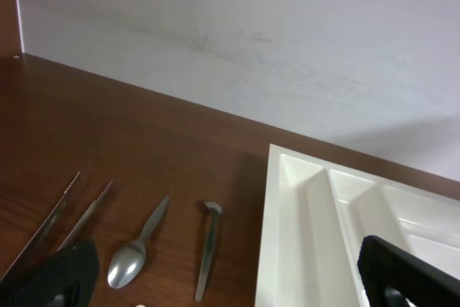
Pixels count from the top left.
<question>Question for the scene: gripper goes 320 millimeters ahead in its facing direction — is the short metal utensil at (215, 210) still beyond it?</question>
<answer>No</answer>
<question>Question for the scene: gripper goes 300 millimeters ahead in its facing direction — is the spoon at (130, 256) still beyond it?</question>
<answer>No</answer>
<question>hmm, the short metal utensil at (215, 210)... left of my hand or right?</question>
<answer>Left</answer>
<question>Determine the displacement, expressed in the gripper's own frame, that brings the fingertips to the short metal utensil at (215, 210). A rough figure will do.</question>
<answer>Left 2 centimeters, then down 15 centimeters, then forward 21 centimeters</answer>
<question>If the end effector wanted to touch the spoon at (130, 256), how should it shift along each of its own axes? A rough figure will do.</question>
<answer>Left 9 centimeters, then down 13 centimeters, then forward 12 centimeters</answer>
